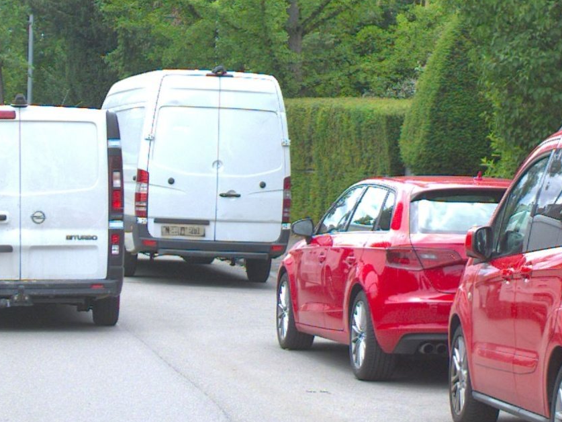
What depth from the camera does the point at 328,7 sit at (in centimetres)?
4687

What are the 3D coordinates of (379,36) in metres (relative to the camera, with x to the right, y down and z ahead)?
(2.15, -3.78, 50.40)

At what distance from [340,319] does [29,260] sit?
3281mm

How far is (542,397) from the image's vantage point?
36.7 feet

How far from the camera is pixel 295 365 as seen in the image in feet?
55.4

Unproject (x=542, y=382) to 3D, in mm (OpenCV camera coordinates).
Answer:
(1253, 816, 11137)

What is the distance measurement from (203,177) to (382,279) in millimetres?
12405

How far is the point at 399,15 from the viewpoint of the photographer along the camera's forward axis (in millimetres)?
48446

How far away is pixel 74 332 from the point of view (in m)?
19.4

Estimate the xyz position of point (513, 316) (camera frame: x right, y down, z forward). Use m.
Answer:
(1.19, 0.54, 11.87)

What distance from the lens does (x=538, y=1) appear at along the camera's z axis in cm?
2519

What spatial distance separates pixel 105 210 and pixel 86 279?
0.59 meters

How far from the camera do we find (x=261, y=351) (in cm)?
1788

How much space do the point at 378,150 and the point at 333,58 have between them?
14254 millimetres

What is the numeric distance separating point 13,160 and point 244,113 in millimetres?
9038

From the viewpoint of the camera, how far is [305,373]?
640 inches

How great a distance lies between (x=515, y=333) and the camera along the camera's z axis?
1190 cm
